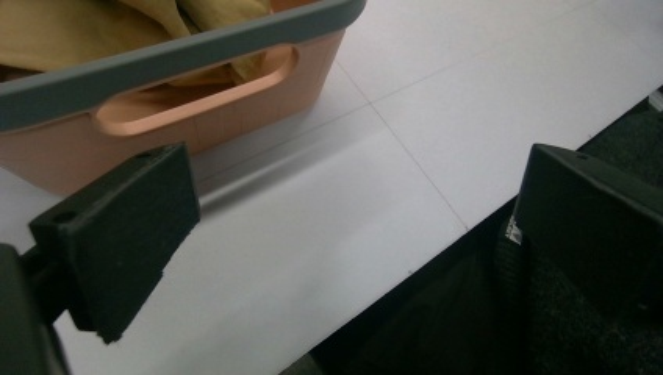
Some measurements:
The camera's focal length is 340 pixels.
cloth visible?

yes

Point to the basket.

(x=179, y=94)

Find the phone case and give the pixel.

not in the image

